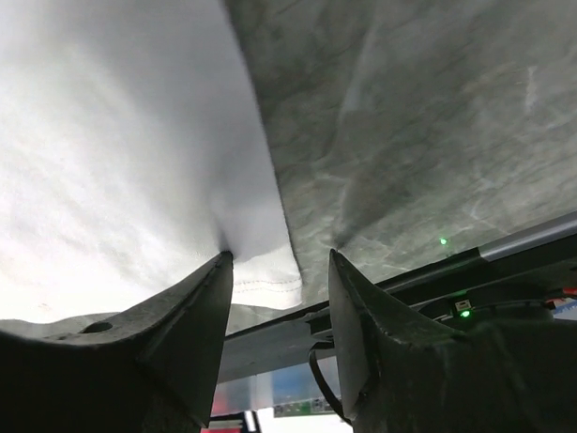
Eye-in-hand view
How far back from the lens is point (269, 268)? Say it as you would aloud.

Six inches.

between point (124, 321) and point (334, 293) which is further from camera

Point (334, 293).

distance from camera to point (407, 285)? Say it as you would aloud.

Eight inches.

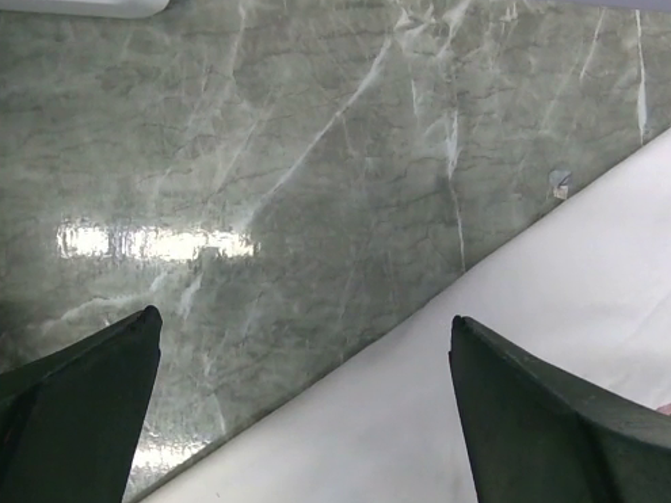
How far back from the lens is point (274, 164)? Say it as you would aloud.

Ten inches.

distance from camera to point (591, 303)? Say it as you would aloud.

Eleven inches.

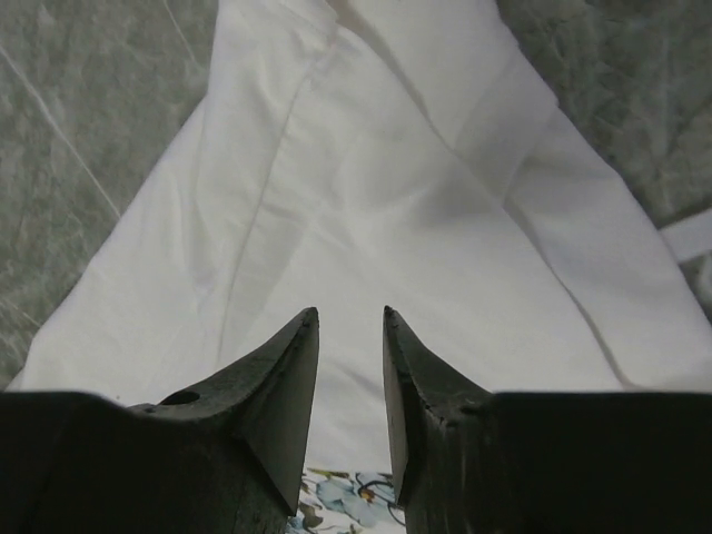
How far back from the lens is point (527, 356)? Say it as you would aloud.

Eight inches.

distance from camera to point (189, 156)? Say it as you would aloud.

Eight inches.

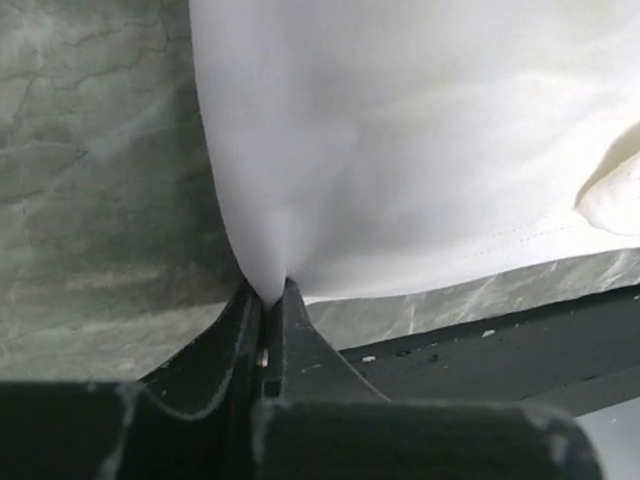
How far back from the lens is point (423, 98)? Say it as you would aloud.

Five inches.

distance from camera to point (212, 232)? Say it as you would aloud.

Five inches.

